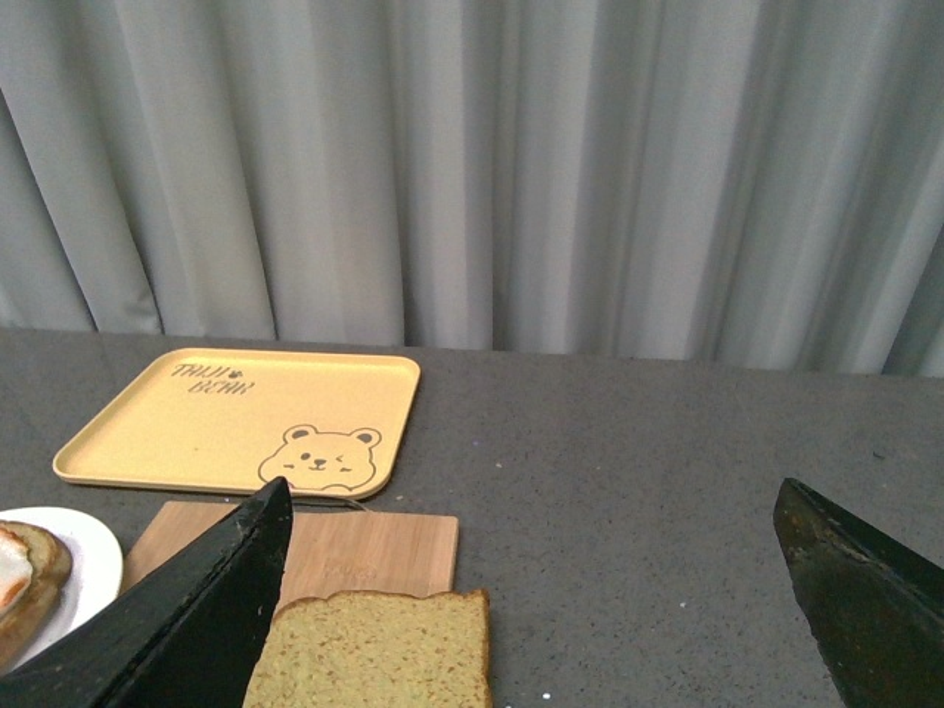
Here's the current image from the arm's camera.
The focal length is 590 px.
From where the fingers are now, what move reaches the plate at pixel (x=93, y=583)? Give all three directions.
left by 10.5 inches; down by 10.2 inches; forward by 7.5 inches

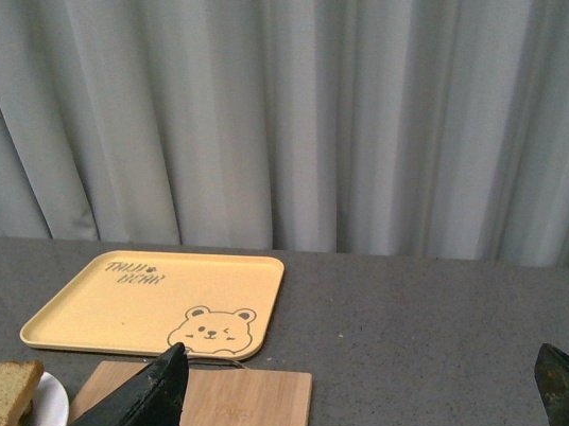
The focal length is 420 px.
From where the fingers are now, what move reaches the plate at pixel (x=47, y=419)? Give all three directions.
left by 10.4 inches; down by 10.2 inches; forward by 7.5 inches

